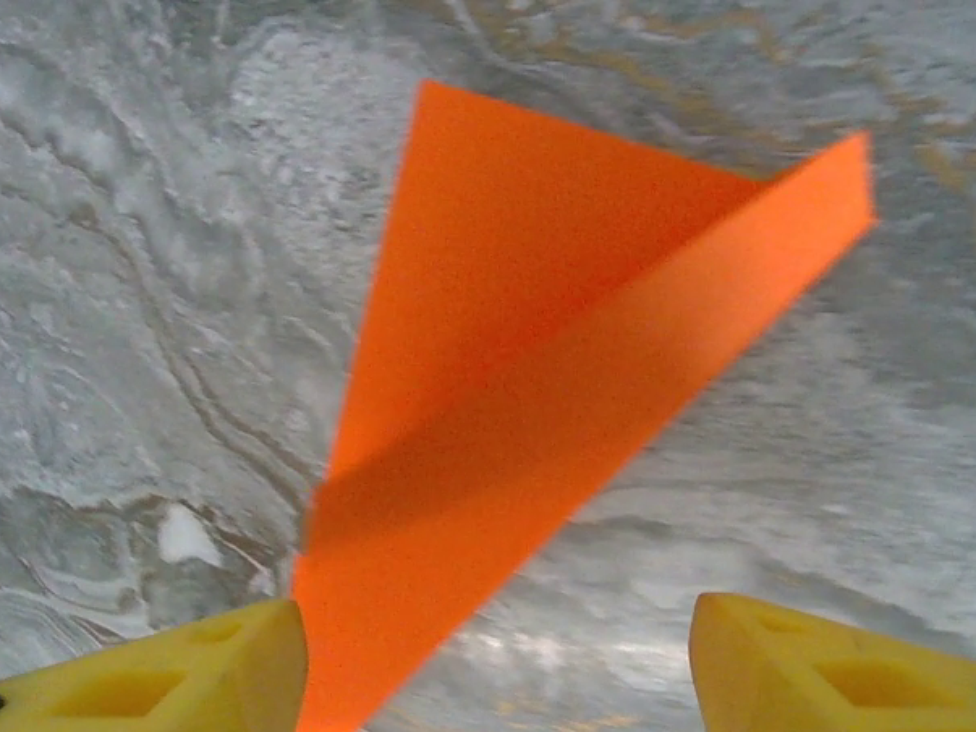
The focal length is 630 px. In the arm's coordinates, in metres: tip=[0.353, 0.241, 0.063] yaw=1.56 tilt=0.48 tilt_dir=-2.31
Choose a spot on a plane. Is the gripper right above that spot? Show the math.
Plane: at (538, 438)
Spot straight below the gripper: (575, 529)
Offset right in the image ≈ -0.007 m
Offset up in the image ≈ 0.020 m
Image right, in the arm's axes = (cos(yaw), sin(yaw)) = (cos(1.56), sin(1.56)) = (0.011, 1.000)
Image up, in the arm's axes = (-sin(yaw), cos(yaw)) = (-1.000, 0.011)
Move = offset right · image right + offset up · image up = -0.007 · (0.011, 1.000) + 0.020 · (-1.000, 0.011) = (-0.020, -0.007) m
New position = tip + move = (0.353, 0.241) + (-0.020, -0.007) = (0.333, 0.234) m
Length of the move = √((-0.020)² + (-0.007)²) = 0.021 m
Lined up (within 0.02 m)? 0.021 ≥ 0.02, so no
